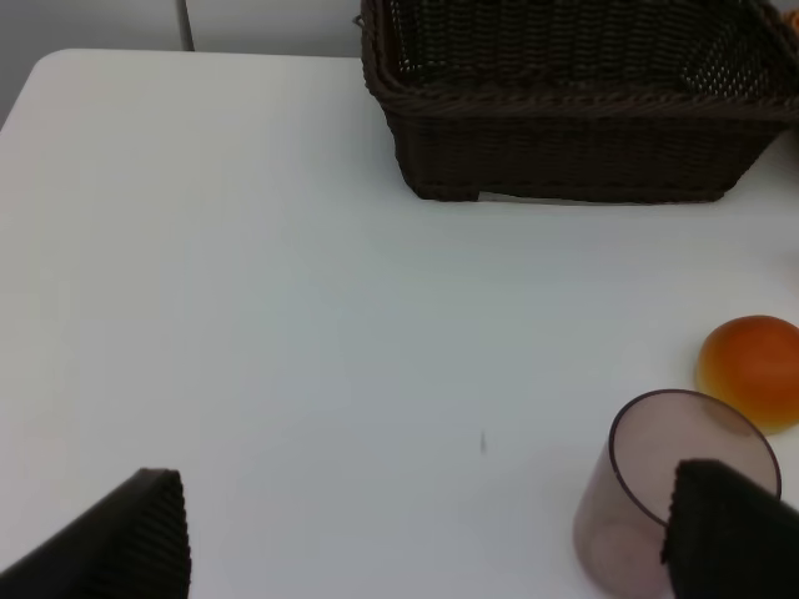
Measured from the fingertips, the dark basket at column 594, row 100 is 40cm away.
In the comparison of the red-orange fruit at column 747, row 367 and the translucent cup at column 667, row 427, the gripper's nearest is the translucent cup.
